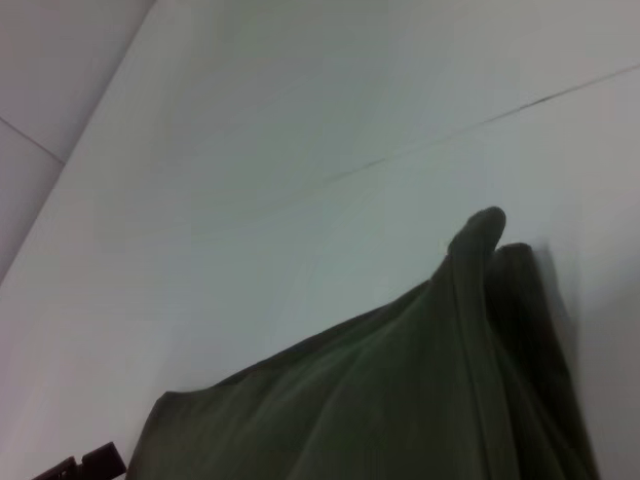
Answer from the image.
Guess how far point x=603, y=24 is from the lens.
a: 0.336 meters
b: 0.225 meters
a
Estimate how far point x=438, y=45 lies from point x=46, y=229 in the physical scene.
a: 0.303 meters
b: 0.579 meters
b
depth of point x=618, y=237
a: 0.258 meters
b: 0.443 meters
a
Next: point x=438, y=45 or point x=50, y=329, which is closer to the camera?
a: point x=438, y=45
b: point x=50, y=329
a
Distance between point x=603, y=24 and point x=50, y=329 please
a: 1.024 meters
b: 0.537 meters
b
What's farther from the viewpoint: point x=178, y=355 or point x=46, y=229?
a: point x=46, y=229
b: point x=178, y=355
a
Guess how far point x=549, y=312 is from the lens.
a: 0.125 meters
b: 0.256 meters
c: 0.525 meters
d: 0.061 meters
b
